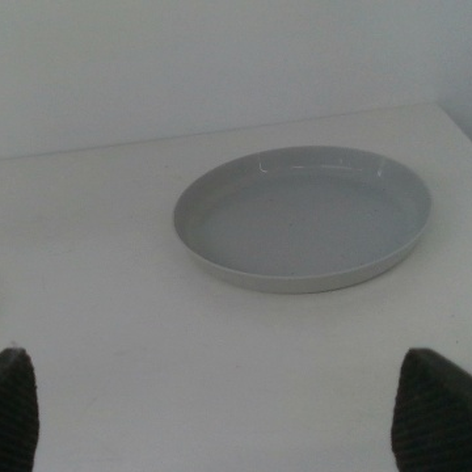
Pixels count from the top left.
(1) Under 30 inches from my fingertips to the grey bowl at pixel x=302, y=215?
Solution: yes
